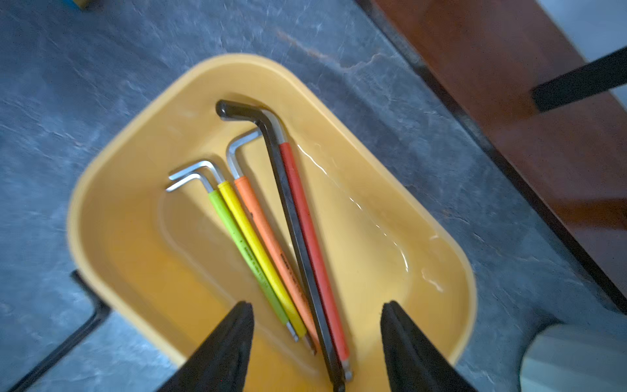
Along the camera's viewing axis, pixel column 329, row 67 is 20 cm out.
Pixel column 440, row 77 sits 20 cm from the camera.
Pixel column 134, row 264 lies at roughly 14 cm from the camera.
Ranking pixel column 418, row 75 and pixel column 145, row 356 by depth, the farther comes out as pixel column 418, row 75.
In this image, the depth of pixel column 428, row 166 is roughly 21 cm.
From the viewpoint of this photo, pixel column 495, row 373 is 21 cm away.
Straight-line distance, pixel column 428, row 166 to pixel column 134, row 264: 25 cm.
